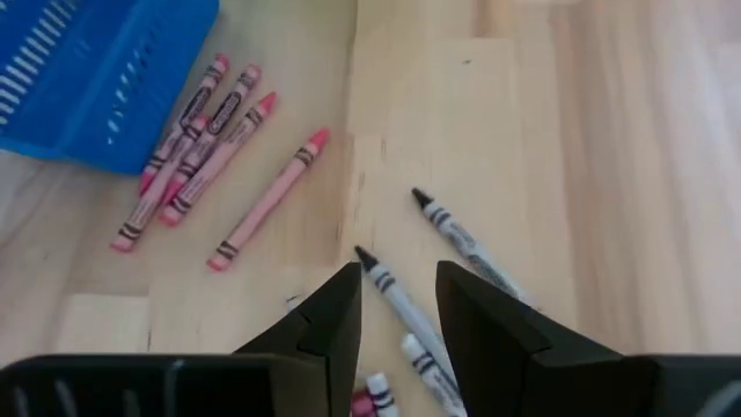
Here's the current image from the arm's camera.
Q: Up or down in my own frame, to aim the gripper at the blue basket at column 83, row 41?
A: up
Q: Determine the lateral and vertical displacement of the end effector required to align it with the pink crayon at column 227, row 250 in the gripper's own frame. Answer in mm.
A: left 79 mm, down 26 mm
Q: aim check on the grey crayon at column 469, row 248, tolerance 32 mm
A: no
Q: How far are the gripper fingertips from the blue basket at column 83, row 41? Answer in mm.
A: 264 mm
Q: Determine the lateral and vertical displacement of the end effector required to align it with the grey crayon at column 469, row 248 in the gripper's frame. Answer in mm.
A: right 36 mm, down 22 mm
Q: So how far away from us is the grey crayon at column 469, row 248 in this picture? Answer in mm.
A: 175 mm
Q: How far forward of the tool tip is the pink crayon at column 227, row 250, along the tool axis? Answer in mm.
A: 68 mm
